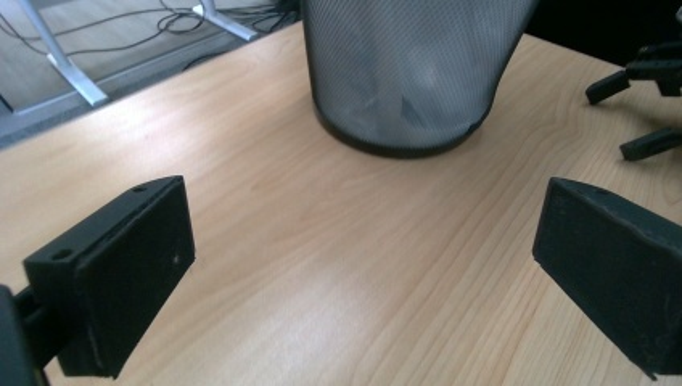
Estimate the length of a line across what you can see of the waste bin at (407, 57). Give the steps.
Actual size ≈ 16.9 cm
Edges: (311, 78), (499, 78)
Size in the image = 499 − 311 = 188 px
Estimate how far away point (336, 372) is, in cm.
21.8
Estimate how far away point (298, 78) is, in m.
0.429
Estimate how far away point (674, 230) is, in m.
0.065
